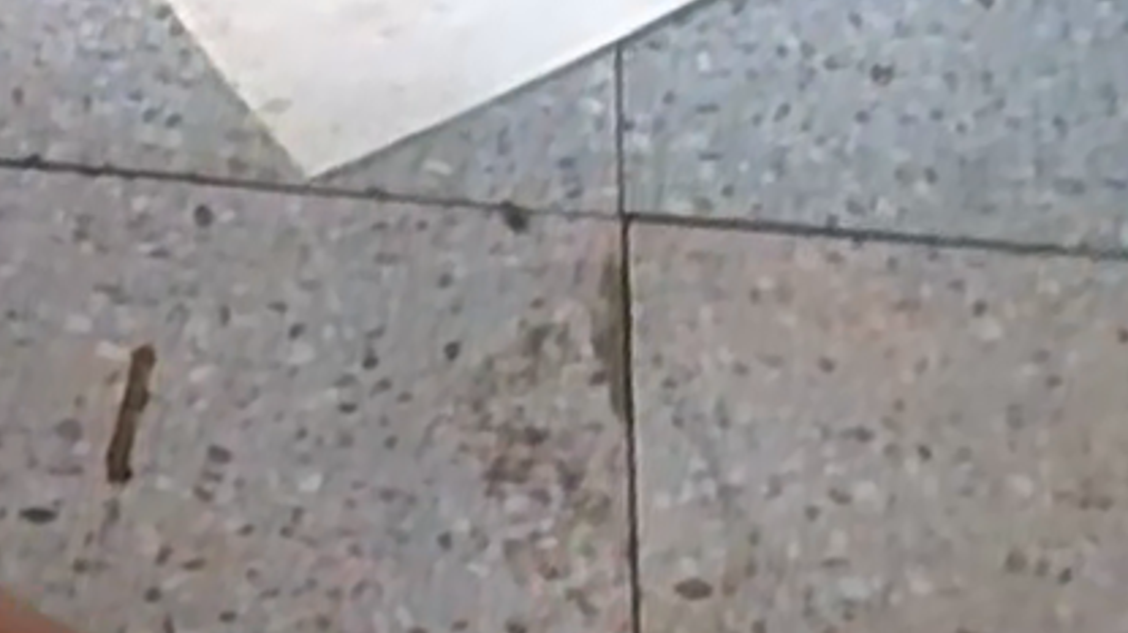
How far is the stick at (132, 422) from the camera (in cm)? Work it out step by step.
Endpoints: (147, 344), (114, 486)
Actual span ≈ 4.0 cm
Apparent span = √((147 − 114)² + (486 − 344)²) = 146 px
Focal length ≈ 1930 px
Depth = focal length × actual span / apparent span = 1930 × 4.0 / 146 = 52.9 cm
